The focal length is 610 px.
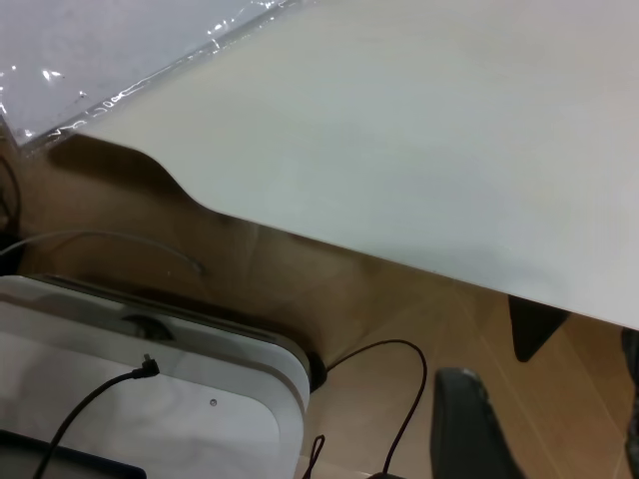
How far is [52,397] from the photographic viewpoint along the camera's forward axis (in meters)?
0.70

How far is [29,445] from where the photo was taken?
25.92 inches

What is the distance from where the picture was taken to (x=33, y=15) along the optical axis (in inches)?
16.01

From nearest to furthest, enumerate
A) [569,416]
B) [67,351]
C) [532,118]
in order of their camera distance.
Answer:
[532,118]
[67,351]
[569,416]

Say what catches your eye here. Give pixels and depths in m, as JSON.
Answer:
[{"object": "bag", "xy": [101, 51], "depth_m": 0.408}, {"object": "wooden floor", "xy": [399, 319], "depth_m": 1.249}]

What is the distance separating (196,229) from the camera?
1269 mm

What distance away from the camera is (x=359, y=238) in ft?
1.35

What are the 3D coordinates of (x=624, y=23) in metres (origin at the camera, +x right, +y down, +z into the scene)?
(0.201, -0.144, 0.397)

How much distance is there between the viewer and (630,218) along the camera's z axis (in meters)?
0.40

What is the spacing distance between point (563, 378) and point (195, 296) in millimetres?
772

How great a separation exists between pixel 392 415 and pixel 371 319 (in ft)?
0.67

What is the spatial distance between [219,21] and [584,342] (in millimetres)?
1078

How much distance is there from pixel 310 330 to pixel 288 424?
0.54 meters

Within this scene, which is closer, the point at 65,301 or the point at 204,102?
the point at 204,102

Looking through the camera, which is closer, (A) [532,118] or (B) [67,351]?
(A) [532,118]

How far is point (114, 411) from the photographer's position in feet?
2.35

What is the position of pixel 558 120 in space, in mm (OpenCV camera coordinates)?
(161, -82, 402)

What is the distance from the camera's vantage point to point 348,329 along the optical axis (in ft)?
4.12
